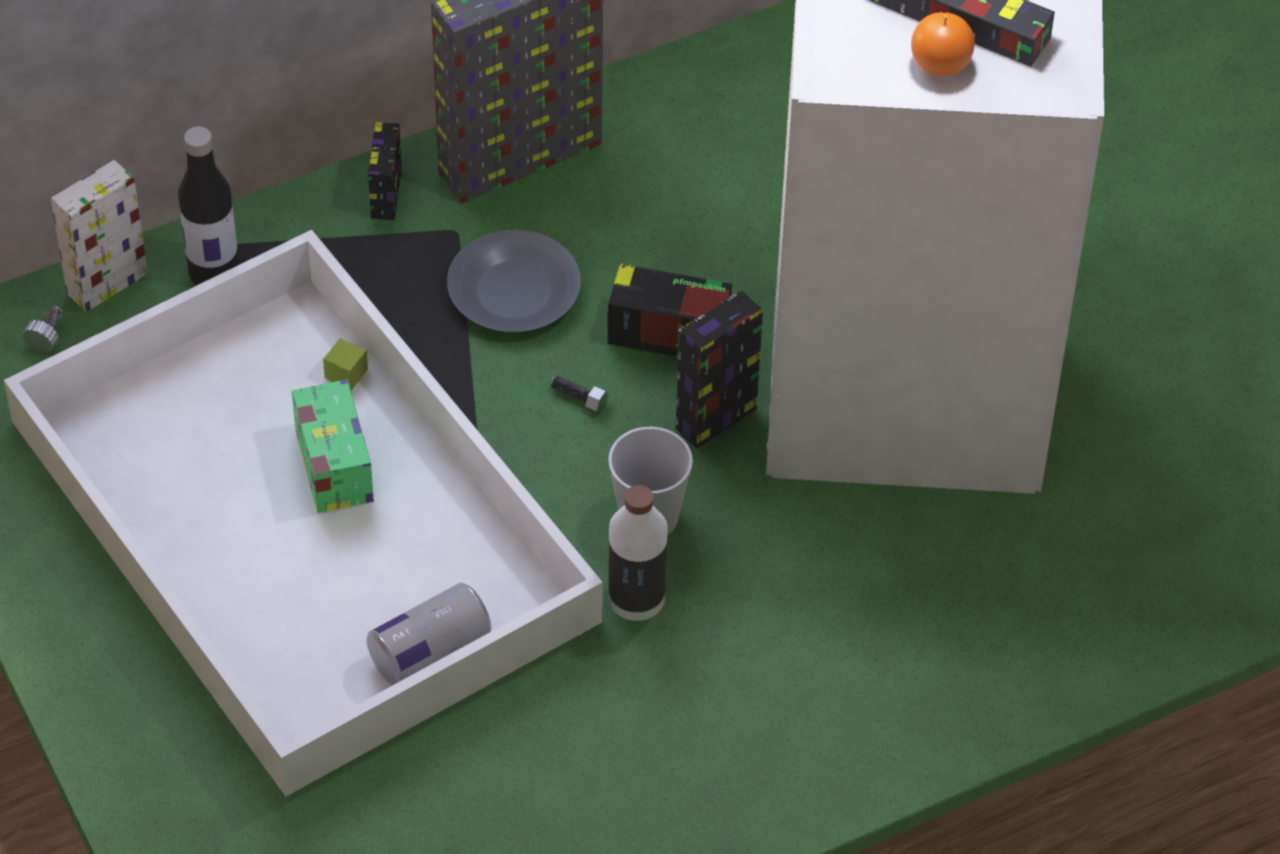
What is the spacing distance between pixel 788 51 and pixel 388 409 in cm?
73.8

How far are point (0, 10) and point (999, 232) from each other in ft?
3.991

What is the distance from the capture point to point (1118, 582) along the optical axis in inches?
158.40

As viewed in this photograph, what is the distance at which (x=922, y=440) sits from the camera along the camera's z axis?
4034mm

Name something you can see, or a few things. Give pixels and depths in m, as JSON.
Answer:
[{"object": "bottle", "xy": [206, 211], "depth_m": 4.153}, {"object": "block", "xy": [345, 363], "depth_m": 4.146}]

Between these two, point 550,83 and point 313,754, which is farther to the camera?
point 550,83

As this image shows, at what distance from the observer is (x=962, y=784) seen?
3.859 m

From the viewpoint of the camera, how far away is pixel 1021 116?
3.615 meters

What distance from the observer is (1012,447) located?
4034mm

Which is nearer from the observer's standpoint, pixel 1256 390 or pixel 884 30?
pixel 884 30

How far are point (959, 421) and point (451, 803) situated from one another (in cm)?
69.9

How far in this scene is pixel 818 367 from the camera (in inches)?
155.32

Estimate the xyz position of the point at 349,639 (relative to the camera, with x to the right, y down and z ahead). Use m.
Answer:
(-0.314, 0.230, 3.957)

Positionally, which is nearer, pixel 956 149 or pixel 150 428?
pixel 956 149

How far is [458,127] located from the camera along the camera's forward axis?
4243 millimetres

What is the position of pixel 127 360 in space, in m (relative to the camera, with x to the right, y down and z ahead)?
(-0.583, -0.076, 4.165)

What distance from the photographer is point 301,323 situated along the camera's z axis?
4.228 meters

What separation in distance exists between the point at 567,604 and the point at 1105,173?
0.940 metres
